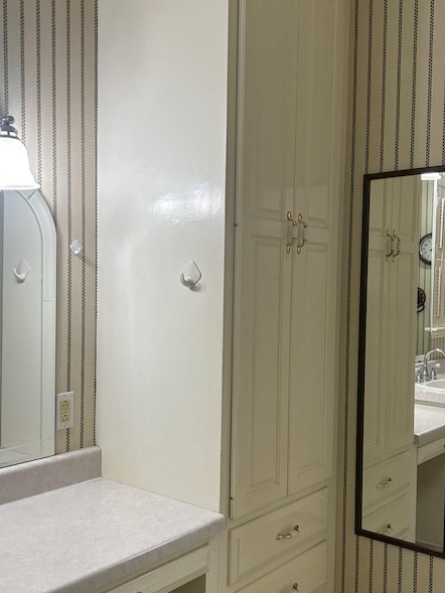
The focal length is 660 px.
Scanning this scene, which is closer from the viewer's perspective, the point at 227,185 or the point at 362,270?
the point at 227,185

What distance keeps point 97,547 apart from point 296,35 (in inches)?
61.6

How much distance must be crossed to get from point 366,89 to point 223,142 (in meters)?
0.74

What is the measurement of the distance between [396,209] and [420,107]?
0.34 meters

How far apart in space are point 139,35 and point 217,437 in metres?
1.22

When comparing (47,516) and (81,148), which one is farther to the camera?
(81,148)

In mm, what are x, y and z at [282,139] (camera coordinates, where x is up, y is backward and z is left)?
(469, -1976, -180)

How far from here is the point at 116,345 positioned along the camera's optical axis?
2.10 meters

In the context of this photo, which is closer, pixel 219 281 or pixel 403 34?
pixel 219 281

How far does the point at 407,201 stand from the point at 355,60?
538 millimetres

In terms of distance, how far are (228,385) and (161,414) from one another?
0.26 metres

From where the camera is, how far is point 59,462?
2017mm

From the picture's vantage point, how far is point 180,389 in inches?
75.3

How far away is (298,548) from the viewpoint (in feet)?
7.00

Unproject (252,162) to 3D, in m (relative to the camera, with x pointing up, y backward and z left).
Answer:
(0.38, -1.86, -0.08)

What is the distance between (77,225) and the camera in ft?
6.91

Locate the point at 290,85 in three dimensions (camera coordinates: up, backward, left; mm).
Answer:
(639, -2008, -207)

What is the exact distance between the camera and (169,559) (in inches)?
65.2

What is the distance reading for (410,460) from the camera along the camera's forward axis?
2.18m

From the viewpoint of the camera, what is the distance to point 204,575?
178 cm

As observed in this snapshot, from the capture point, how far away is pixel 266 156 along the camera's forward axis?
1915mm
